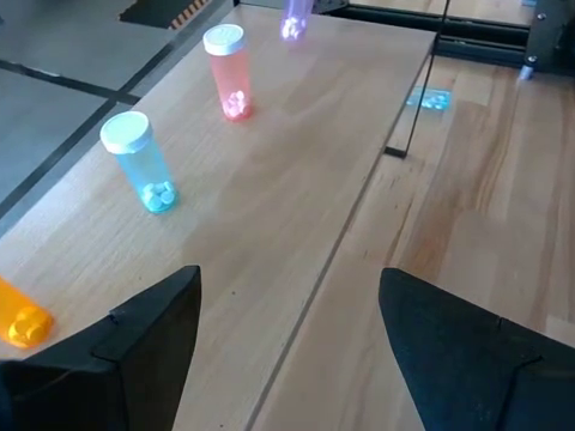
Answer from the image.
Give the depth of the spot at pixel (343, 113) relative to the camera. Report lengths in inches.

11.1

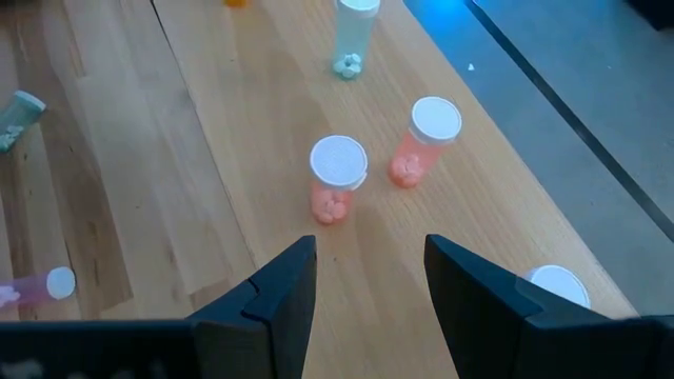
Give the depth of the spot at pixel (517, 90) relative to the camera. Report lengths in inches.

63.9

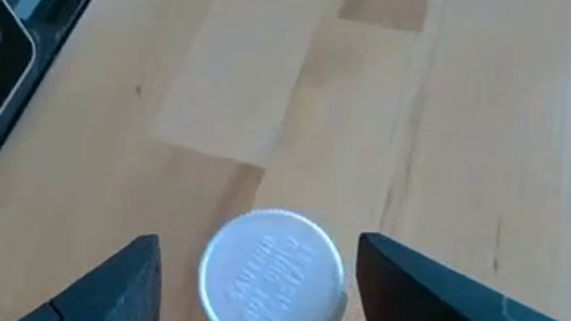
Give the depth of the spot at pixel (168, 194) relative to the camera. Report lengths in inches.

6.6

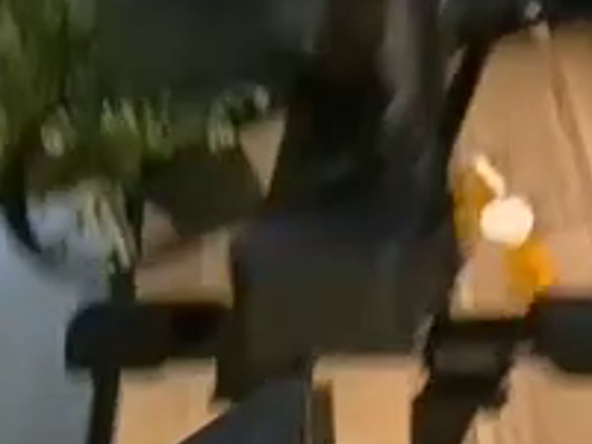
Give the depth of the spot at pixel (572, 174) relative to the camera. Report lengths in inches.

21.6

